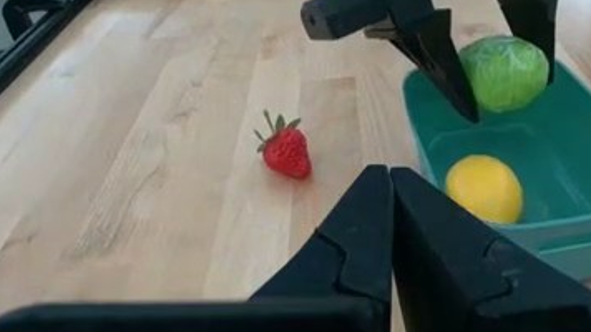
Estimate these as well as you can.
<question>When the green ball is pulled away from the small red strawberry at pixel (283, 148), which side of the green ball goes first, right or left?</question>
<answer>right</answer>
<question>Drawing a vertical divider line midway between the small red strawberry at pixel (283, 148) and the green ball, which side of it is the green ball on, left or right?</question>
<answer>right</answer>
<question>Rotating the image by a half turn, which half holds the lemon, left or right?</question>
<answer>left</answer>
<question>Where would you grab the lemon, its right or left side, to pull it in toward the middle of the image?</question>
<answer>left</answer>
